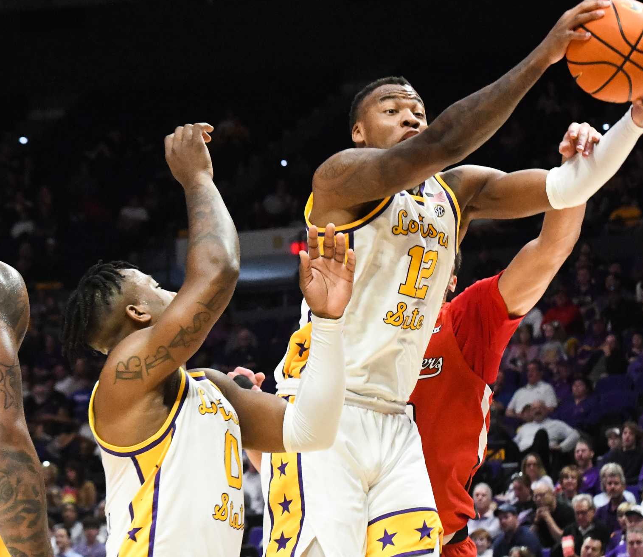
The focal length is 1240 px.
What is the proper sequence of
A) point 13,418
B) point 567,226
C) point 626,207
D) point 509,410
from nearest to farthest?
point 13,418 < point 567,226 < point 509,410 < point 626,207

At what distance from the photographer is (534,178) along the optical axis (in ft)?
15.0

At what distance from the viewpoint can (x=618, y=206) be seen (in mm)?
16998

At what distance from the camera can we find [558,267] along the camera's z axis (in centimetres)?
514

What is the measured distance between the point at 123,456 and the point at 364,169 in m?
1.38

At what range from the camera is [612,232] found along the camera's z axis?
1653 centimetres

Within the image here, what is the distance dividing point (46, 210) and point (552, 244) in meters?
16.7

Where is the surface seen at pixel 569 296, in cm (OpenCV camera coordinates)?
(315, 23, 1570)

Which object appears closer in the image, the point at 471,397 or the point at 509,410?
the point at 471,397

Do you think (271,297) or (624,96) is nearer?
(624,96)

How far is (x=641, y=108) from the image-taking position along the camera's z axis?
4.12 metres

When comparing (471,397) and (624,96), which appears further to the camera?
(471,397)

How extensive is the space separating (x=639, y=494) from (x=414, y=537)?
7813mm

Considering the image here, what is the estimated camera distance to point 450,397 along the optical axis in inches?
200

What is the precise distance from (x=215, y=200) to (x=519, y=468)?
9107 millimetres

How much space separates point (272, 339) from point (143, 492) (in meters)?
14.4

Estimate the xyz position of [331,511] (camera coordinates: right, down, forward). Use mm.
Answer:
(33, 788, 4191)

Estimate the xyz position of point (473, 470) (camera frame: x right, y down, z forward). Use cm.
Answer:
(63, 79, 509)

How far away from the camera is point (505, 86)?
4127 mm

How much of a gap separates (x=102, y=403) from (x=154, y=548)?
1.47 feet

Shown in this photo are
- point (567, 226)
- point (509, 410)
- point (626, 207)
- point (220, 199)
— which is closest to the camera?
point (220, 199)

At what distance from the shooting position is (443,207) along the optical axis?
15.3 feet

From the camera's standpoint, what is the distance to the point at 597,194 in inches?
683
